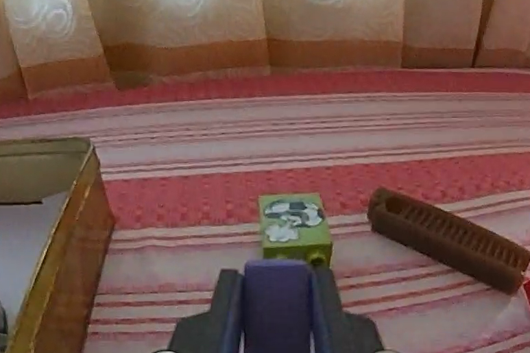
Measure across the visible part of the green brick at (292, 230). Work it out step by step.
Real span ~ 3.2 cm
Opposite edges: (259, 231), (329, 229)
Span in pixels = sqrt((329 - 259)**2 + (231 - 229)**2) = 70 px
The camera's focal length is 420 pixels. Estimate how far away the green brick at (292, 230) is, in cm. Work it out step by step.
Distance = focal length * real span / span in pixels = 420 * 3.2 / 70 = 19.2 cm
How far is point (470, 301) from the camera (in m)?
0.188
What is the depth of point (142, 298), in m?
0.190
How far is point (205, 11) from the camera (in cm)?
36.6
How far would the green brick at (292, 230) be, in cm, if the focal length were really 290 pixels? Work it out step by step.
Distance = focal length * real span / span in pixels = 290 * 3.2 / 70 = 13.3 cm
